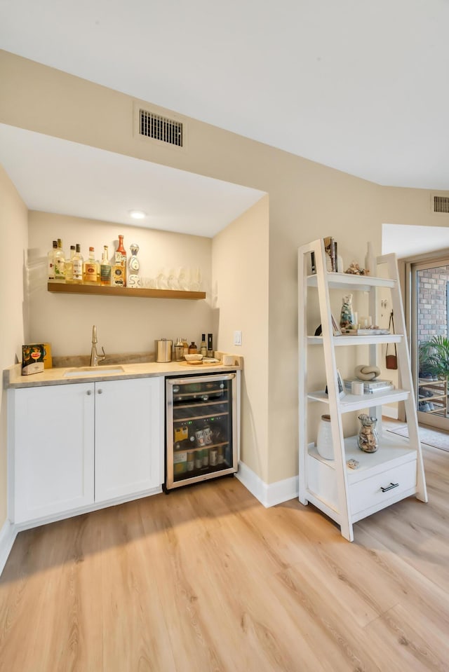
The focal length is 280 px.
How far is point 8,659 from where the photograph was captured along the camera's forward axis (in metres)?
1.04

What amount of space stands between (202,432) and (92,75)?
7.78ft

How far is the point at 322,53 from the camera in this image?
4.29ft

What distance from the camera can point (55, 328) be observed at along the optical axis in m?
2.25

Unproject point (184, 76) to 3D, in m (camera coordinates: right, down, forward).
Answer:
(-0.21, -1.34, 1.43)

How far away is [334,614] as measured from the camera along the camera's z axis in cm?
119

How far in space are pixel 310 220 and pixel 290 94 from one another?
78 centimetres

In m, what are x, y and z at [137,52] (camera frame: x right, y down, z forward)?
(-0.41, -1.34, 1.31)

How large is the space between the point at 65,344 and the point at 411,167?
10.4 ft

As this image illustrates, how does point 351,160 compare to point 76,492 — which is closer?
point 76,492

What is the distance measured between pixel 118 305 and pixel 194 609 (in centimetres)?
210

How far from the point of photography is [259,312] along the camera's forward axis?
2025 mm

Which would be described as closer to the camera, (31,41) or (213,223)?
(31,41)

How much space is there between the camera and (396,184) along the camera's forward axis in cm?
249

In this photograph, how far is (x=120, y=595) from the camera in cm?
129

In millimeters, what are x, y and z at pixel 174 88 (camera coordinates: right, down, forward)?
(-273, -1347, 1509)

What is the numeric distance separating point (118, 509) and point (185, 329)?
1.55 m

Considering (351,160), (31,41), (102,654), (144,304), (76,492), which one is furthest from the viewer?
(144,304)

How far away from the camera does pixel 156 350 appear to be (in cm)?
257

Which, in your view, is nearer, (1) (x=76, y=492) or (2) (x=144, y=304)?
(1) (x=76, y=492)

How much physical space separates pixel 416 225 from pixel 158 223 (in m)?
2.38

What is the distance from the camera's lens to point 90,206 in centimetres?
214

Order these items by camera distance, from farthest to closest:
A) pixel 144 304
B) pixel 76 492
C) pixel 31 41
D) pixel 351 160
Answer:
pixel 144 304 > pixel 351 160 > pixel 76 492 > pixel 31 41
